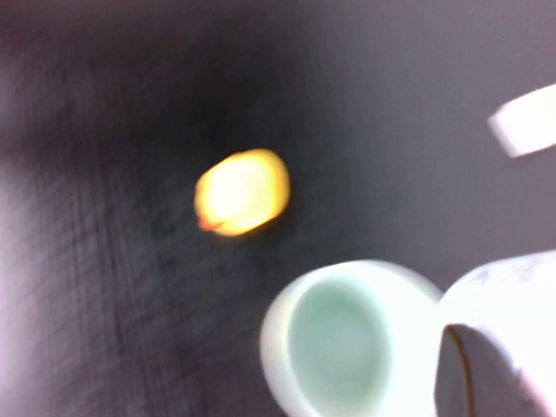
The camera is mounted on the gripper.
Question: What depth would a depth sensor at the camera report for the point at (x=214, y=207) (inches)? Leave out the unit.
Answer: 13.9

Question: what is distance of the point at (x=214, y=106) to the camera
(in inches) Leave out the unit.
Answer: 14.9

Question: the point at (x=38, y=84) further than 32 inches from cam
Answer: No

